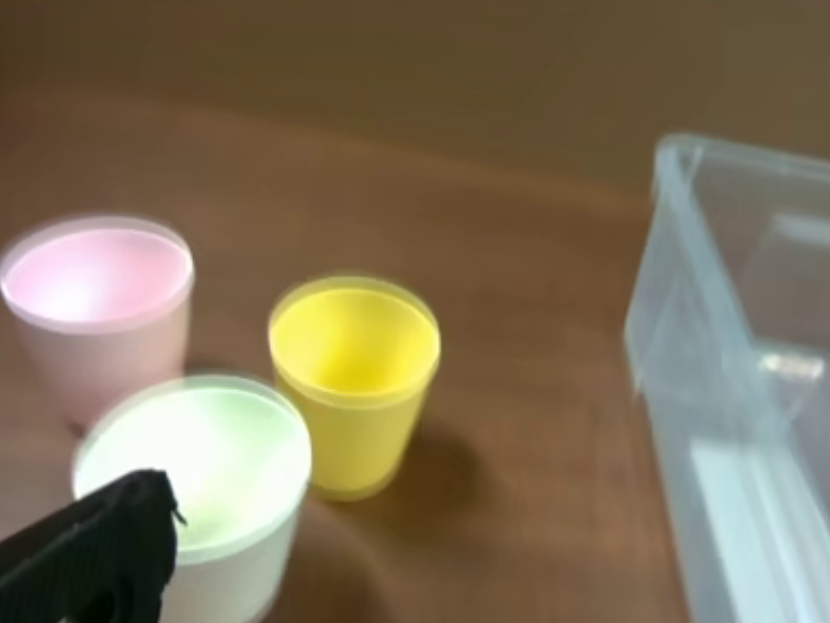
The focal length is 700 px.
* **the pink cup at (x=94, y=273) depth (from camera):** 34 cm
* **the pink cup at (x=94, y=273) lateral position vs fingertips:** Left 20 cm
* **the yellow cup at (x=353, y=327) distance along gripper axis:** 23 cm
